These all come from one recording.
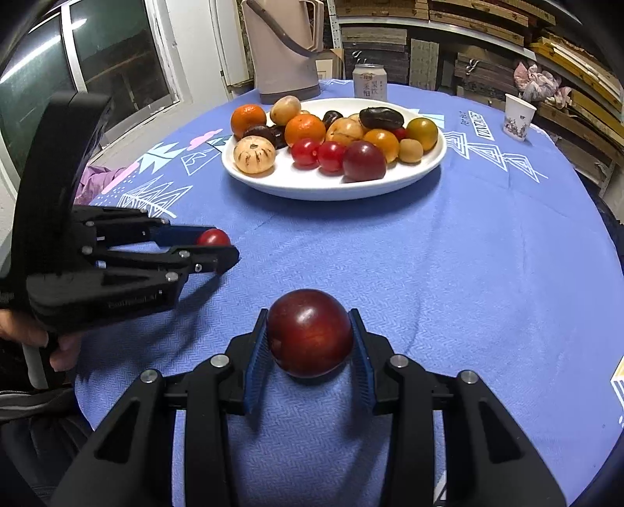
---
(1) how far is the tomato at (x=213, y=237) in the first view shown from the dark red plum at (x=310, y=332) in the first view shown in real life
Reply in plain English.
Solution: 11.4 cm
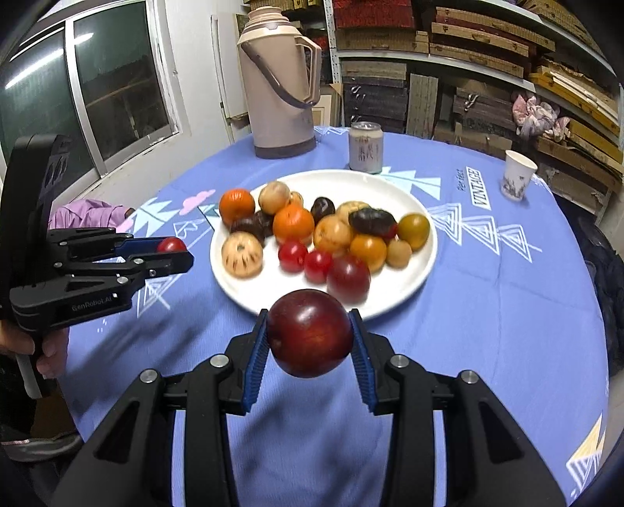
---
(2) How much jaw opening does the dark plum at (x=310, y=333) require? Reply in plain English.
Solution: I'd say 3.7 cm.
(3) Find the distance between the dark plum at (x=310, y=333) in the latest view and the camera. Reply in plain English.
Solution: I'd estimate 9.2 cm.
